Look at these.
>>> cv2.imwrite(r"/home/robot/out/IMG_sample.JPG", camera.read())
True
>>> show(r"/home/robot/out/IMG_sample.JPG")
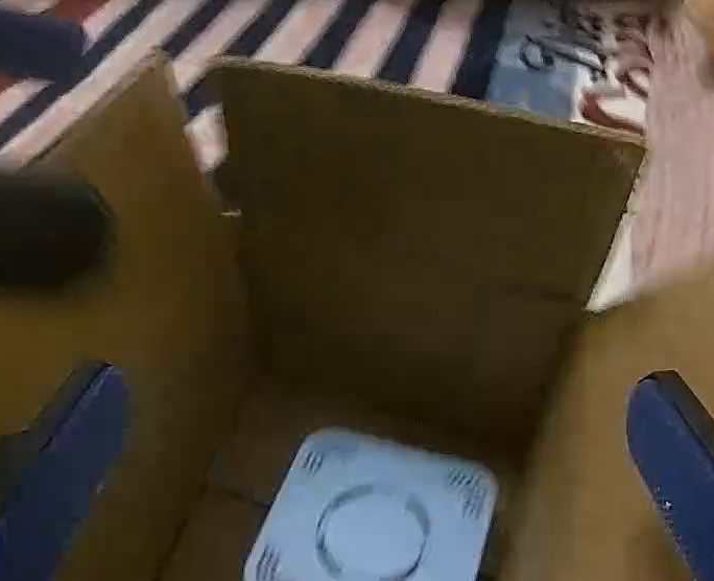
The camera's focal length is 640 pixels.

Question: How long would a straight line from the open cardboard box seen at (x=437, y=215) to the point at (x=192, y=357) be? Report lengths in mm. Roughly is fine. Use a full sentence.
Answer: The segment joining the open cardboard box seen at (x=437, y=215) and the point at (x=192, y=357) has a length of 109 millimeters.

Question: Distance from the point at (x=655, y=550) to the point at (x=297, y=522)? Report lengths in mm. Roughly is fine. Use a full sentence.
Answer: In the real scene, the point at (x=297, y=522) and the point at (x=655, y=550) are separated by 133 millimeters, point to point.

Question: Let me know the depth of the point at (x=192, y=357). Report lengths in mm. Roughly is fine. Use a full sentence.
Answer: From where the picture was taken, the point at (x=192, y=357) is about 240 millimeters away.

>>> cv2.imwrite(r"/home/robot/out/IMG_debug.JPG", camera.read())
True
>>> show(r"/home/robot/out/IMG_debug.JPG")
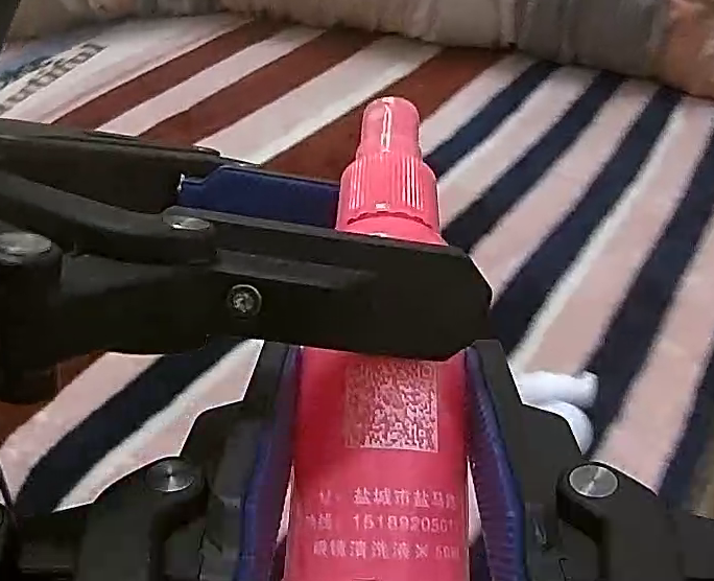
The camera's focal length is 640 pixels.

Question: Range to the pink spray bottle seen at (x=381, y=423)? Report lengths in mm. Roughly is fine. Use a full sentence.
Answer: In this image, the depth of the pink spray bottle seen at (x=381, y=423) is roughly 101 millimeters.

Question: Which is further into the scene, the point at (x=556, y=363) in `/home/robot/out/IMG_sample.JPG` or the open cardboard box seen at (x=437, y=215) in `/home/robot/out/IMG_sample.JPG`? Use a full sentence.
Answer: Ranking the point at (x=556, y=363) in `/home/robot/out/IMG_sample.JPG` and the open cardboard box seen at (x=437, y=215) in `/home/robot/out/IMG_sample.JPG` by depth, the farther comes out as the point at (x=556, y=363) in `/home/robot/out/IMG_sample.JPG`.

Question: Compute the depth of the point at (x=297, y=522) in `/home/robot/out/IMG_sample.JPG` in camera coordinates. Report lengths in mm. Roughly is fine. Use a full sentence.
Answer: Measured from the camera, the point at (x=297, y=522) in `/home/robot/out/IMG_sample.JPG` is 220 millimeters away.

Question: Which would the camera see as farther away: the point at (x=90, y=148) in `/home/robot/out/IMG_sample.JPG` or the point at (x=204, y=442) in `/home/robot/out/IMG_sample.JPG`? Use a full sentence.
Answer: Between the point at (x=90, y=148) in `/home/robot/out/IMG_sample.JPG` and the point at (x=204, y=442) in `/home/robot/out/IMG_sample.JPG`, the object deeper in the scene is the point at (x=204, y=442) in `/home/robot/out/IMG_sample.JPG`.

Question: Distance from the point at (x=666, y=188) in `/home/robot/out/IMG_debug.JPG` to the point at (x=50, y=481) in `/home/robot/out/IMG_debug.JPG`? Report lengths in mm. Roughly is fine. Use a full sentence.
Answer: The real-world distance between the point at (x=50, y=481) in `/home/robot/out/IMG_debug.JPG` and the point at (x=666, y=188) in `/home/robot/out/IMG_debug.JPG` is approximately 479 millimeters.

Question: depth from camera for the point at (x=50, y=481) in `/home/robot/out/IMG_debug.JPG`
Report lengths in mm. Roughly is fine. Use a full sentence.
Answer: The point at (x=50, y=481) in `/home/robot/out/IMG_debug.JPG` lies at roughly 322 millimeters from the camera.

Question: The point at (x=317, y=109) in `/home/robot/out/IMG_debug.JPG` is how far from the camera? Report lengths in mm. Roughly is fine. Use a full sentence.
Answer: The depth of the point at (x=317, y=109) in `/home/robot/out/IMG_debug.JPG` is 608 millimeters.

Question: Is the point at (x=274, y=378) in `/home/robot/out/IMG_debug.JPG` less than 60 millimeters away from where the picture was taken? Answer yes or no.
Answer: No.

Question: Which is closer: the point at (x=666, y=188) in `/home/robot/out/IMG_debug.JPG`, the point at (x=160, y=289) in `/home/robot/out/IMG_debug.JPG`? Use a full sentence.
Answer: Between the point at (x=666, y=188) in `/home/robot/out/IMG_debug.JPG` and the point at (x=160, y=289) in `/home/robot/out/IMG_debug.JPG`, the one that comes first in depth is the point at (x=160, y=289) in `/home/robot/out/IMG_debug.JPG`.

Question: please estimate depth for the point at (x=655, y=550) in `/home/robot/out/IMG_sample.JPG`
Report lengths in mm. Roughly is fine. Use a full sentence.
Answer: The camera is separated from the point at (x=655, y=550) in `/home/robot/out/IMG_sample.JPG` by 121 millimeters.

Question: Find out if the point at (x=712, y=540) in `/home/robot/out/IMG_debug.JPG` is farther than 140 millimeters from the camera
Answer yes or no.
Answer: No.

